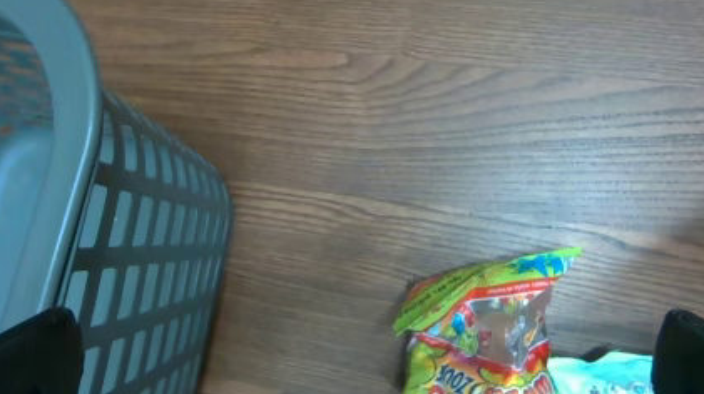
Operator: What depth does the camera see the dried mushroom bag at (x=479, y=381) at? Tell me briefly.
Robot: 382 mm or so.
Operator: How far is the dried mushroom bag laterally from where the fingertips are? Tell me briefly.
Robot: Probably 84 mm to the right.
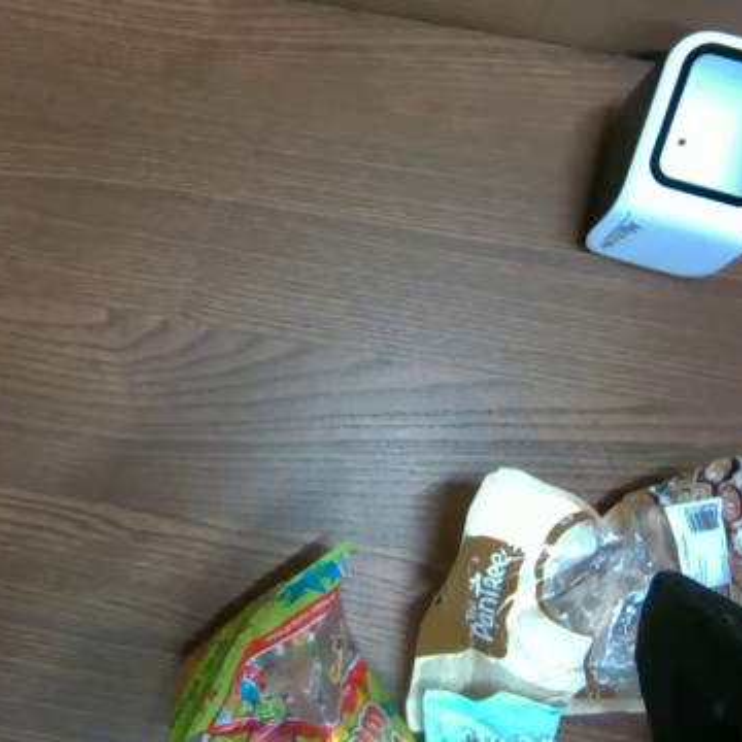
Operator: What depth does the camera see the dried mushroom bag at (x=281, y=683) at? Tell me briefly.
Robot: 349 mm or so.
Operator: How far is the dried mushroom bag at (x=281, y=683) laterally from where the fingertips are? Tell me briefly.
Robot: Probably 3 mm to the right.
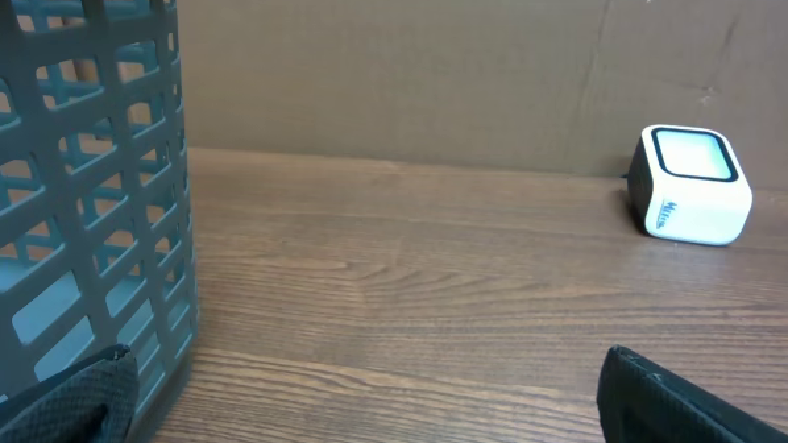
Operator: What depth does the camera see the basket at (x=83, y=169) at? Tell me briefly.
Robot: 147 mm or so.
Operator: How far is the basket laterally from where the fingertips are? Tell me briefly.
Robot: Probably 98 mm to the left.
